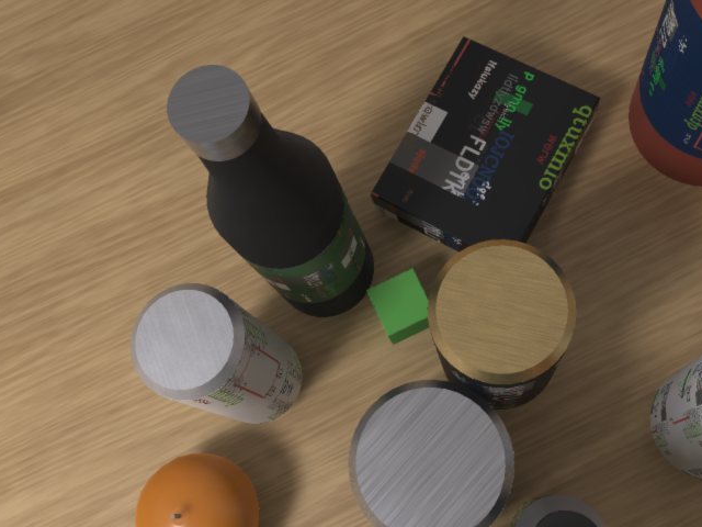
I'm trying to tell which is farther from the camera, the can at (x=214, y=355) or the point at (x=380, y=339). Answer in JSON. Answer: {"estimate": "point at (x=380, y=339)"}
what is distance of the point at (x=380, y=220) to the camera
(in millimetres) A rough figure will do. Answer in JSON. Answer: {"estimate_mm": 534}
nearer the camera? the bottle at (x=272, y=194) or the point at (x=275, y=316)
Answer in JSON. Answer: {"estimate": "bottle at (x=272, y=194)"}
